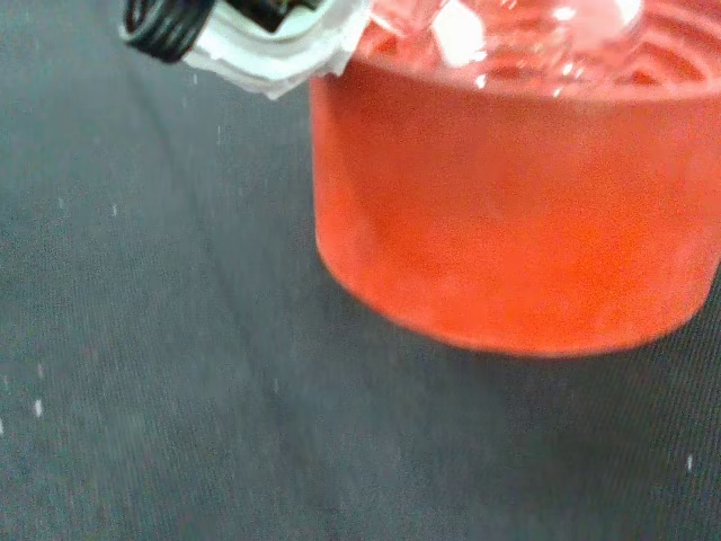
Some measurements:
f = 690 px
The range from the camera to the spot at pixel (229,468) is 10.6 centimetres.
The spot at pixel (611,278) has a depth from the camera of 12.0 centimetres.
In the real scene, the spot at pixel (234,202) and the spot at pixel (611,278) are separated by 9.5 centimetres, point to point.
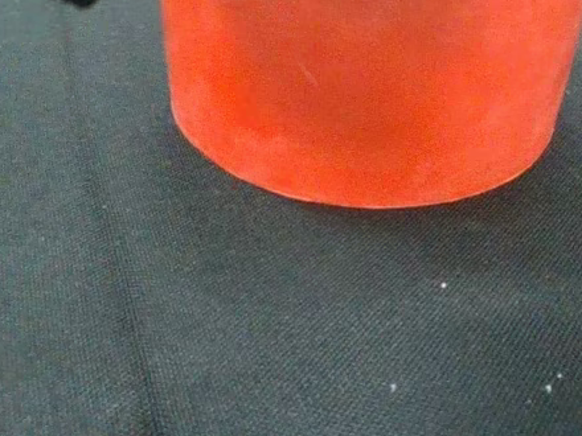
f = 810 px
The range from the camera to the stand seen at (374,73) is 14.4 centimetres.
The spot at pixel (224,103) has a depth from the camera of 16.2 centimetres.
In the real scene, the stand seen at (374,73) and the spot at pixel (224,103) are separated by 3.4 centimetres, point to point.
